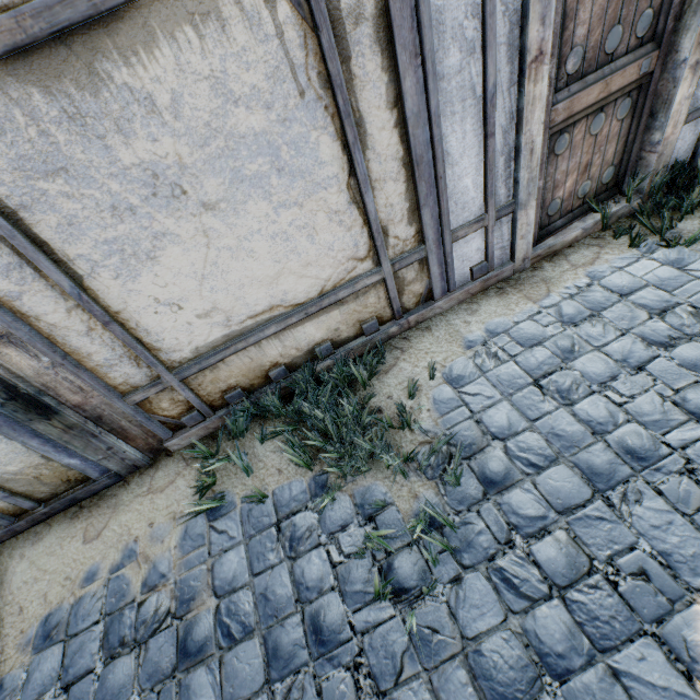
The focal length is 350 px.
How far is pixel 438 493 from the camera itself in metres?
2.14

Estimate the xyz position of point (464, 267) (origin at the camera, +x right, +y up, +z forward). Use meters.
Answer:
(0.97, 0.70, 2.97)

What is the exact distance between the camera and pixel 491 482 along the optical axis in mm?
2098

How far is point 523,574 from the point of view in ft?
5.82

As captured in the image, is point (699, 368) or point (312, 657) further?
point (699, 368)

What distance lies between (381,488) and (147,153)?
7.48 ft

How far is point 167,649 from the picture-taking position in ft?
6.62

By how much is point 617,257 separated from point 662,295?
1.75ft

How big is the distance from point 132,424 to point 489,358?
2.79 meters

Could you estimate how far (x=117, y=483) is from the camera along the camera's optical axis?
292cm

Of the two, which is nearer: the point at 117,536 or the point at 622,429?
the point at 622,429

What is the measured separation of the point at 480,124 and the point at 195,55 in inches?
66.4

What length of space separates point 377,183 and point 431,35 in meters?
0.75

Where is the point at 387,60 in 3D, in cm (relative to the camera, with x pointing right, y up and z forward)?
(20, 153, 185)

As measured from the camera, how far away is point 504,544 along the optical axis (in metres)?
1.88

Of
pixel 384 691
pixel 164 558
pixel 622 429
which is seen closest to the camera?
pixel 384 691

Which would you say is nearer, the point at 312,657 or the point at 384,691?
the point at 384,691

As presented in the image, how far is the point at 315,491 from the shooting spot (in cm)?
238

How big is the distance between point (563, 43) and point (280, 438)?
3257 millimetres

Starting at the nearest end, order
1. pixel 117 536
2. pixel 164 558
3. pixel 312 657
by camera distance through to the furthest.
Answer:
pixel 312 657
pixel 164 558
pixel 117 536

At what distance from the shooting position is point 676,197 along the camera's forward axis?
308cm

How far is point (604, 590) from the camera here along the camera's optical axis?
1.65 meters

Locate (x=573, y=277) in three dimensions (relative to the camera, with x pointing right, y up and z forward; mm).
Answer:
(1895, 616, 2965)
